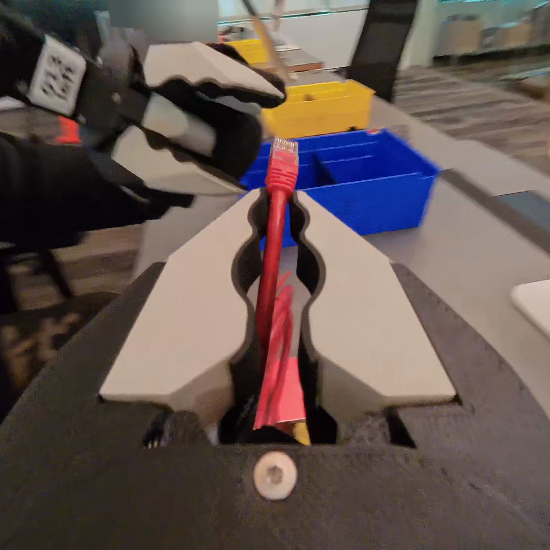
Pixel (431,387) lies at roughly 68 mm from the camera.
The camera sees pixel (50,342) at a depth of 439 mm.
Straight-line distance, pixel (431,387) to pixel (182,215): 651 mm.
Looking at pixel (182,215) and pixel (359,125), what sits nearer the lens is pixel (182,215).
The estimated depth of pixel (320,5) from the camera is 4346 mm.
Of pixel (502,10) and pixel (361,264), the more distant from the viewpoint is pixel (502,10).
